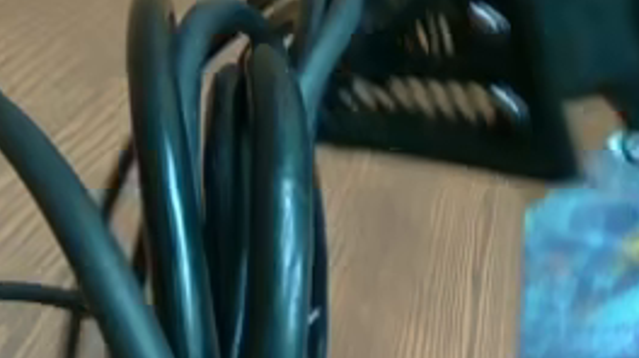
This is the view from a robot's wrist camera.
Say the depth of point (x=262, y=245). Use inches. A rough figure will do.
3
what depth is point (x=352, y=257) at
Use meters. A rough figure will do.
0.68
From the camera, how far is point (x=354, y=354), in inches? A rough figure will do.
24
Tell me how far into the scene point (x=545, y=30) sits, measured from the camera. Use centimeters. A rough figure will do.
19
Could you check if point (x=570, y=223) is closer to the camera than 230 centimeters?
yep
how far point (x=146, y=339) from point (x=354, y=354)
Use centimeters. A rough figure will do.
55
